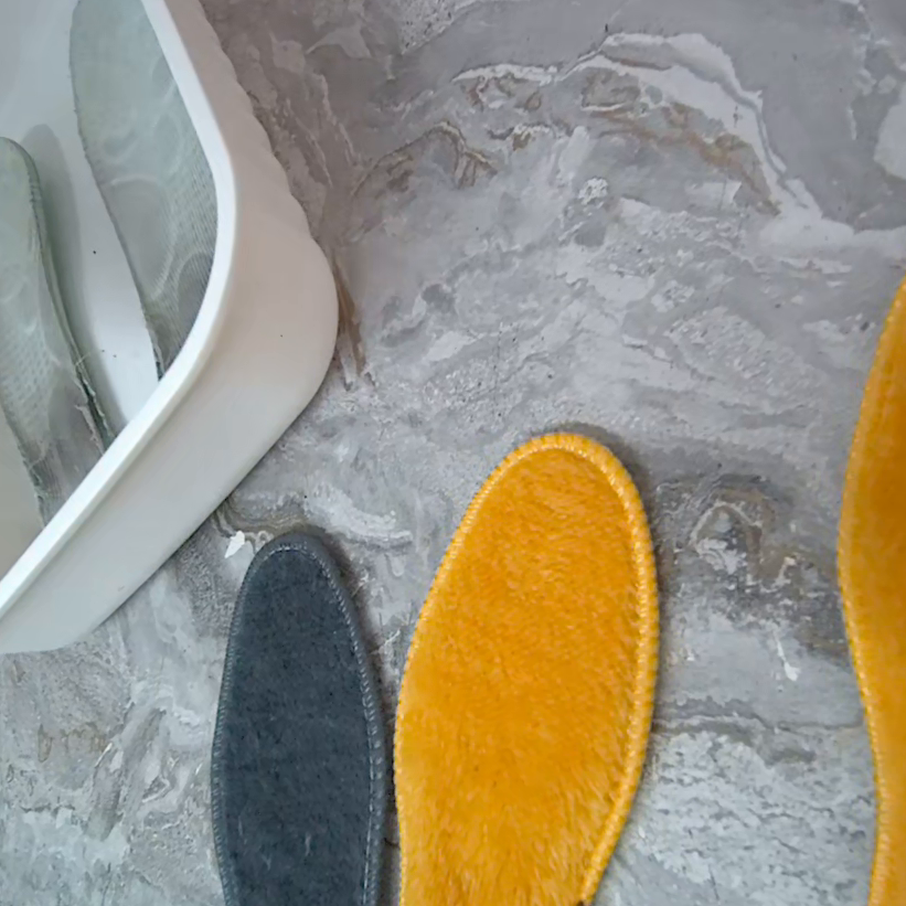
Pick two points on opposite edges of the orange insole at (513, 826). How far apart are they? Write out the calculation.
Real size ≈ 6.8 cm
Edges: (397, 815), (617, 836)
Size in pixels = √((617 - 397)² + (836 - 815)²) = 221 px
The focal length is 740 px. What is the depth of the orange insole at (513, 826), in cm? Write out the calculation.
Distance = focal length × real size / size in pixels = 740 × 6.8 / 221 = 22.8 cm
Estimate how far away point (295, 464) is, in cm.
29.3
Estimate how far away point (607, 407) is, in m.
0.222
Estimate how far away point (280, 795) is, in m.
0.267
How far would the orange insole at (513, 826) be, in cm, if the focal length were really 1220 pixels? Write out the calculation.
Distance = focal length × real size / size in pixels = 1220 × 6.8 / 221 = 37.5 cm
